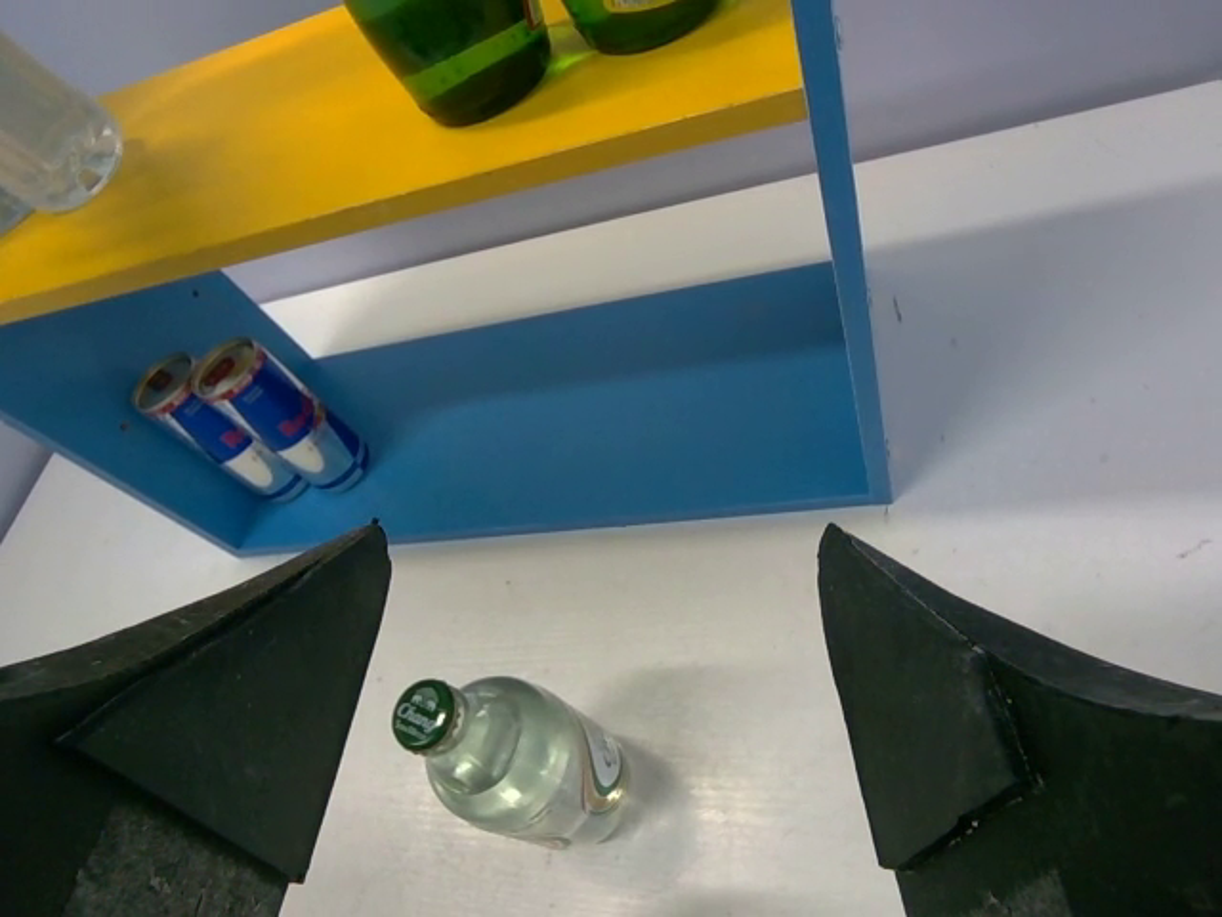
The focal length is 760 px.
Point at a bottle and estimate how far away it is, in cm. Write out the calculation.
Location: (520, 765)
Edge pixels: (490, 829), (529, 683)
Span in pixels = sqrt((529 - 490)^2 + (829 - 683)^2) = 151 px
Physical span ≈ 6.1 cm
Depth = focal length * physical span / span in pixels = 760 * 6.1 / 151 = 30.7 cm
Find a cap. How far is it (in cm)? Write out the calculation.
Location: (426, 711)
Edge pixels: (398, 740), (451, 688)
Span in pixels = sqrt((451 - 398)^2 + (740 - 688)^2) = 74 px
Physical span ≈ 2.7 cm
Depth = focal length * physical span / span in pixels = 760 * 2.7 / 74 = 27.7 cm
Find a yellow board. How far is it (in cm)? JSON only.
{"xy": [281, 142], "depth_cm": 34.8}
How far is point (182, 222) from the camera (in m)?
0.342
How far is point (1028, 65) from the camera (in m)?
0.547
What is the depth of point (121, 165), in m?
0.407
